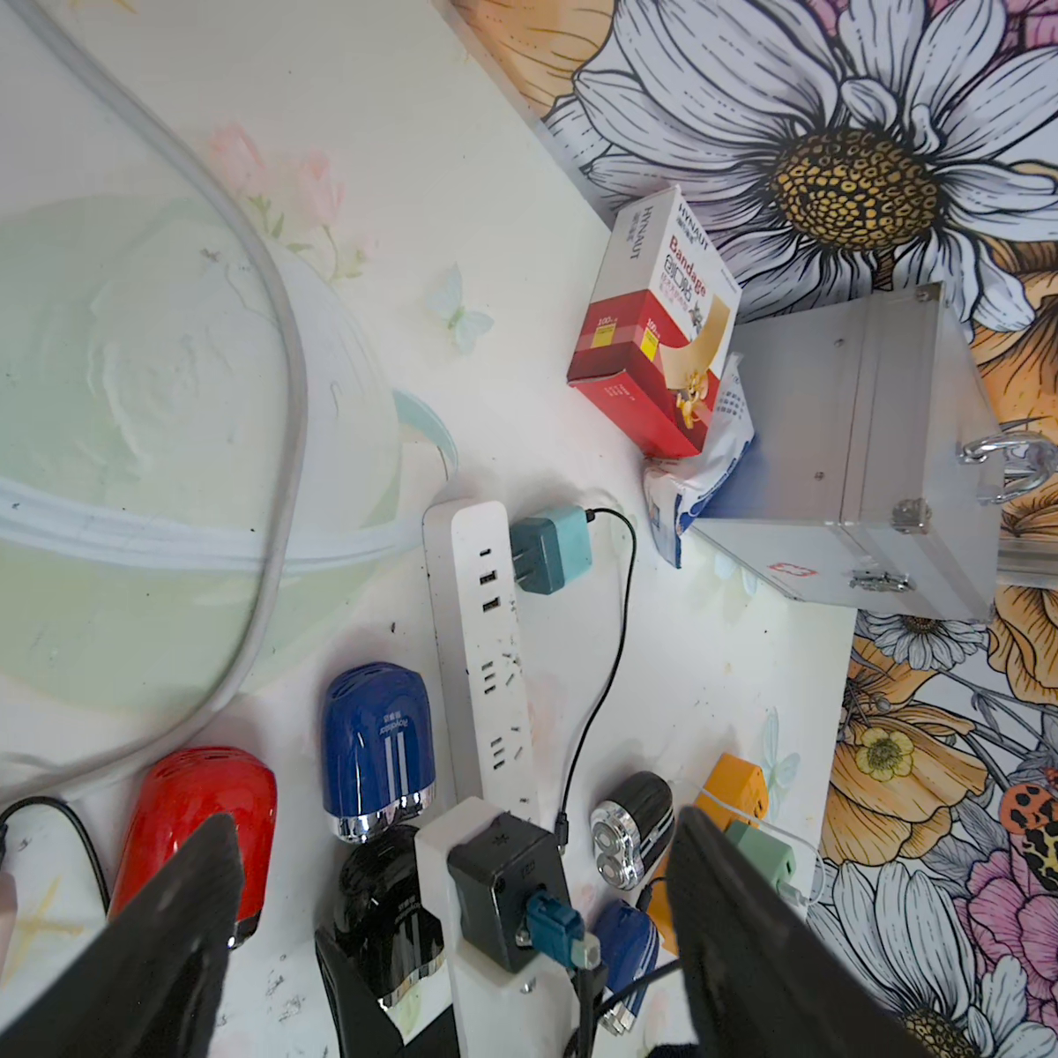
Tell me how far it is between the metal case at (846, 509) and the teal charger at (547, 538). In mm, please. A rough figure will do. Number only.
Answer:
201
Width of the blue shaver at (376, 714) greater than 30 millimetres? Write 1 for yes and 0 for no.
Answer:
1
